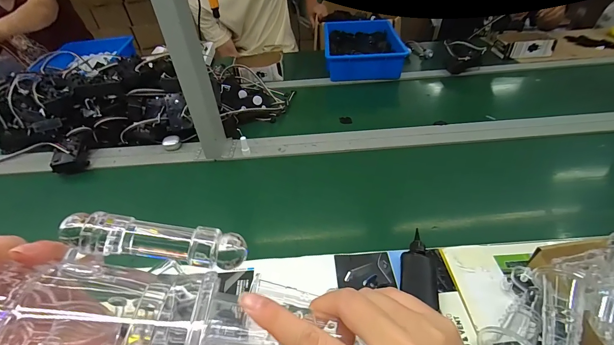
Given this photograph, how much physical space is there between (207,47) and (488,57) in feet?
3.710

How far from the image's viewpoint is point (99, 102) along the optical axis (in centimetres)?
81.0

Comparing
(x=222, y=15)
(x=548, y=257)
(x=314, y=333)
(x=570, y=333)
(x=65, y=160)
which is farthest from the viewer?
(x=222, y=15)

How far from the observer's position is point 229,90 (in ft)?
2.954

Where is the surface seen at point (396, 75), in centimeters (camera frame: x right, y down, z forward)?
(31.5, -34.3, 106.2)

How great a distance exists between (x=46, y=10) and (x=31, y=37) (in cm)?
23.6

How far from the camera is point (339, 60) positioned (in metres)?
1.020

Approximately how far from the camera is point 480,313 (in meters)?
0.443

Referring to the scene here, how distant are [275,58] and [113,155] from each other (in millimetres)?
621

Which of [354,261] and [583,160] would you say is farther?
[583,160]

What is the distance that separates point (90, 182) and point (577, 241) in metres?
1.035

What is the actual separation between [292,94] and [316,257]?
0.646m

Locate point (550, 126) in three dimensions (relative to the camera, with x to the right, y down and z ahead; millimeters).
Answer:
(628, -118, 779)

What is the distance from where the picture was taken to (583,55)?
1155 millimetres

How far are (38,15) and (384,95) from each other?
48.40 inches

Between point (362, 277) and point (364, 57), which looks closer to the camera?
point (362, 277)

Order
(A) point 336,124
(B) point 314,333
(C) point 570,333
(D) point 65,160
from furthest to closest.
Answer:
(A) point 336,124 → (D) point 65,160 → (C) point 570,333 → (B) point 314,333

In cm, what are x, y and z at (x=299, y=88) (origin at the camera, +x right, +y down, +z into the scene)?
(-2.7, -29.1, 104.7)

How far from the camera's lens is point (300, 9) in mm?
2176

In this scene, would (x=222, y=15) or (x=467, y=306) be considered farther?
(x=222, y=15)

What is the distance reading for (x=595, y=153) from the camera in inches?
28.74

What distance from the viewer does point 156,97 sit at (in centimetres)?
83.1

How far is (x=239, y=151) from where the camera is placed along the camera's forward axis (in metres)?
0.779
